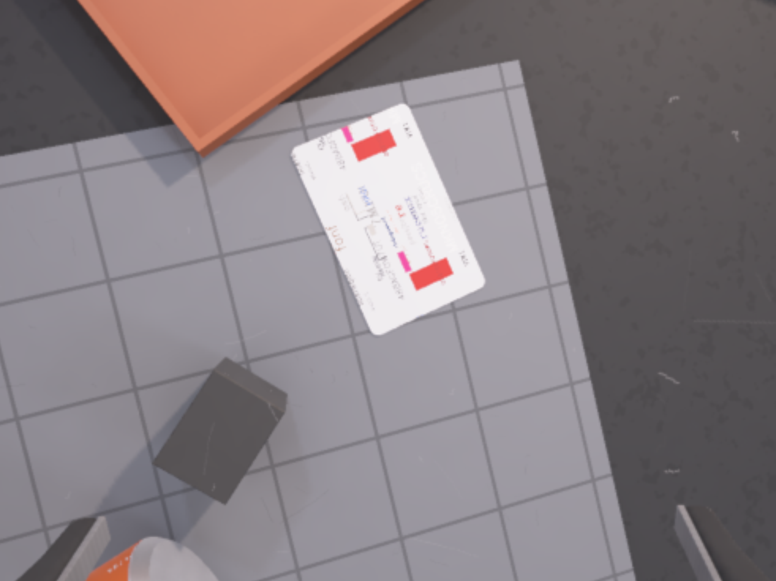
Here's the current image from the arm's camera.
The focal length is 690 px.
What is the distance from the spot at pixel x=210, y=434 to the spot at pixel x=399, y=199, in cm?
12.1
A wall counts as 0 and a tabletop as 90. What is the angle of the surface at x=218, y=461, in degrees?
90
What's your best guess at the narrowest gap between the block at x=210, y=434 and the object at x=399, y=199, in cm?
4.3
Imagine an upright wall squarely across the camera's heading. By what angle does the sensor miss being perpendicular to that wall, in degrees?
7
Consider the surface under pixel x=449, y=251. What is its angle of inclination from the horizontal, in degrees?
0
